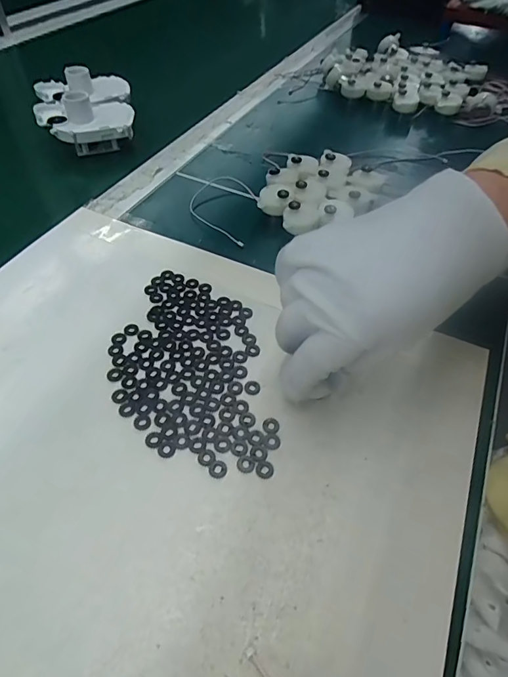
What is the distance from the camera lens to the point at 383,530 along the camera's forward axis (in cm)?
23.0

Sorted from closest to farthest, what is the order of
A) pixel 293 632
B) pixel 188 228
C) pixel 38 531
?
pixel 293 632
pixel 38 531
pixel 188 228

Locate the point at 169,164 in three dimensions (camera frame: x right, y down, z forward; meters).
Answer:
(-0.092, -0.190, 0.457)

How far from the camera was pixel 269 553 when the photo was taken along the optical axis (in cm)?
22.3

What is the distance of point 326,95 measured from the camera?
0.58m

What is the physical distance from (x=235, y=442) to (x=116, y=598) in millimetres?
101

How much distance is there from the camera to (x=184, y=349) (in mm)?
304

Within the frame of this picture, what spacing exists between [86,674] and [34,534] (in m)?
0.07

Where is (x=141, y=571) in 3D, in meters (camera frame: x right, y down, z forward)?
(-0.058, 0.120, 0.216)

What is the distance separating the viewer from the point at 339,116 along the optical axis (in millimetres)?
551

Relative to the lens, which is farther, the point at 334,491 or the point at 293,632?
the point at 334,491

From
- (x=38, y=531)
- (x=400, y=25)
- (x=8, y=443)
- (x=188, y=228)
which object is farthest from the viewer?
(x=400, y=25)

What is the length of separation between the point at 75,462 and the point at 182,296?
14.6 cm

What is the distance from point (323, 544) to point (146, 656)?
99 mm

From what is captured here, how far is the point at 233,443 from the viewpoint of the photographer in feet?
0.85

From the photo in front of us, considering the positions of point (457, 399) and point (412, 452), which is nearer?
point (412, 452)

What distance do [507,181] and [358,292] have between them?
99 mm

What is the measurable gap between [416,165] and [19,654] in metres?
0.54

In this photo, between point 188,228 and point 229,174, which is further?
point 229,174

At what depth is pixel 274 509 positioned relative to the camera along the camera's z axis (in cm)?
23.7

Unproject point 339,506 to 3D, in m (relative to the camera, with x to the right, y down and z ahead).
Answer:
(0.049, 0.096, 0.239)

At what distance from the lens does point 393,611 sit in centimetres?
20.7

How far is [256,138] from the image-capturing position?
0.50 m
